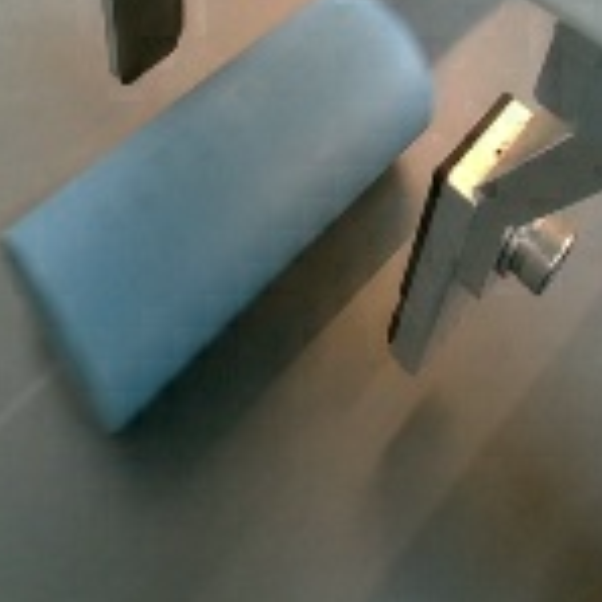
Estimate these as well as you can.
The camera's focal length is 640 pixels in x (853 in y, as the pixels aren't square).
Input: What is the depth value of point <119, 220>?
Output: Depth: 0.121 m.
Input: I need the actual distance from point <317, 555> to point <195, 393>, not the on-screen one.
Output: That's roughly 0.037 m.
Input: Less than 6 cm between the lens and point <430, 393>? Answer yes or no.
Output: No.
